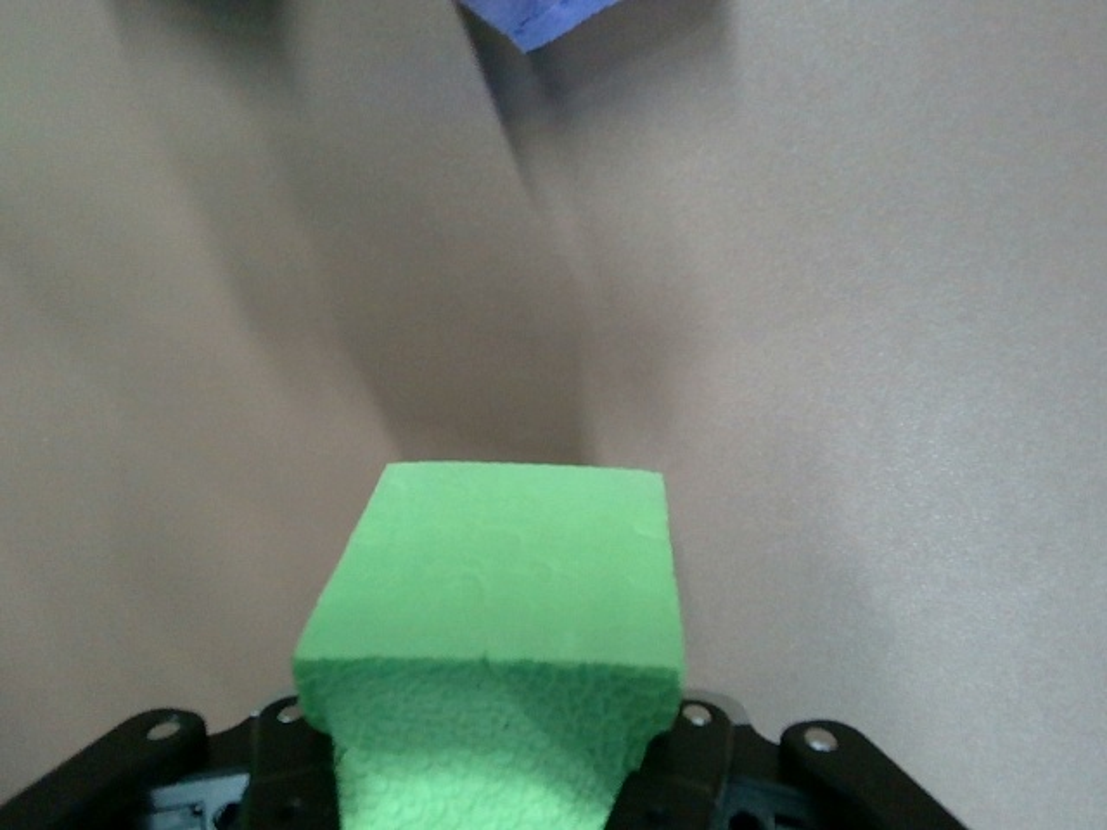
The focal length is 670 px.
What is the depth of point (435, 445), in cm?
22.5
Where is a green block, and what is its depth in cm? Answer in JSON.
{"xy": [490, 657], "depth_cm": 9.9}
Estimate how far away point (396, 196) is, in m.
0.203
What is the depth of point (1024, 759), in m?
0.211
